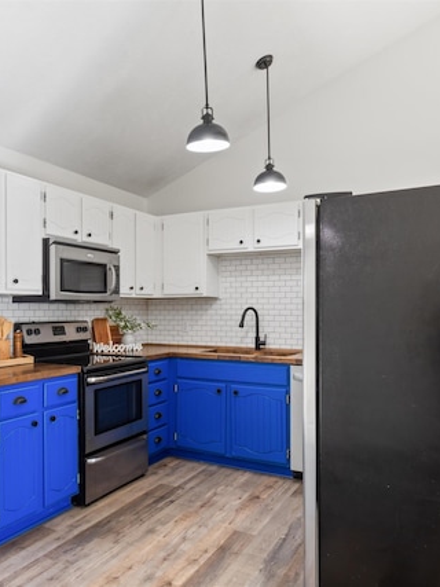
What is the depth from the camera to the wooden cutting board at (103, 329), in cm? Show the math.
Opposite edges: (102, 317), (102, 344)
Actual span across the line of sight ≈ 24.5 cm
Apparent span = 344 − 317 = 27 px
Focal length ≈ 490 px
Depth = focal length × actual span ÷ apparent span = 490 × 24.5 ÷ 27 = 444.6 cm
